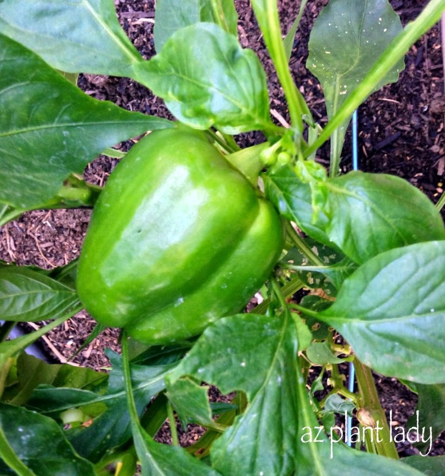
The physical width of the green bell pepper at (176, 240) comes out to eight centimetres.
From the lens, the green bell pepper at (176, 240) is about thirty-one centimetres away.
